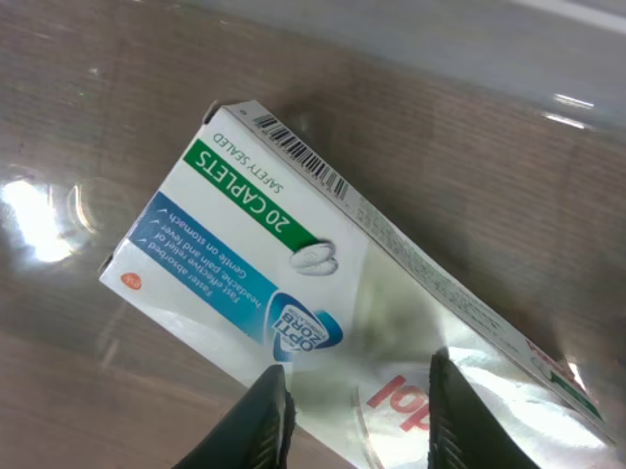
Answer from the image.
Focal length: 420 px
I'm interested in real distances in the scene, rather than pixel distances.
Measure the straight-line distance from point (292, 213) to point (88, 117). Tell me briefly.
Looks like 7.2 centimetres.

Measure the straight-line distance from point (373, 373) to point (613, 355). Tell me briefly.
Looks like 8.0 centimetres.

Measure the straight-line distance from point (445, 315) to point (253, 103). Tell me briefly.
Looks like 6.5 centimetres.

Distance of point (445, 315) from the lens? Answer in a sentence.
It's 8.9 centimetres away.

Range to point (292, 213)? Answer in a sentence.
It's roughly 8.8 centimetres from the lens.

How far off is point (344, 179) from whoever took this picture? Tell me briefly.
10.4 centimetres or so.

which one is more distant point (373, 373) or point (613, 355)
Answer in a sentence.
The farther one is point (613, 355).

i need the depth for point (88, 117)
Tell me briefly.
Close to 12.0 centimetres.

